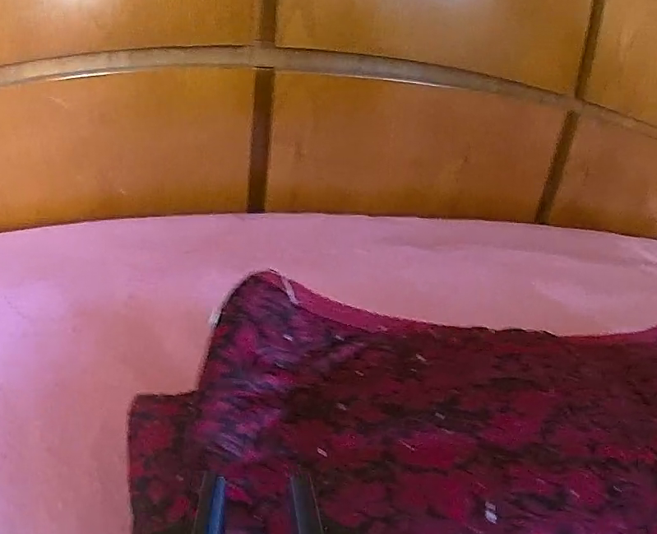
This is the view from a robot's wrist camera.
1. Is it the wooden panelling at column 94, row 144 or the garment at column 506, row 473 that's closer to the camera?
The garment.
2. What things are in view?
A patterned piece of clothing, a pink surface, wooden panelling and gripper tips.
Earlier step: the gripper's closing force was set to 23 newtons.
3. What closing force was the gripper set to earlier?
The gripper's closing force was set to 23 newtons.
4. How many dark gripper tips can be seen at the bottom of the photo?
Two
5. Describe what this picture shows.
A dark red and black patterned garment lies on a pink surface in front of a brown wooden panelled wall, with the tips of a gripper at the bottom edge.
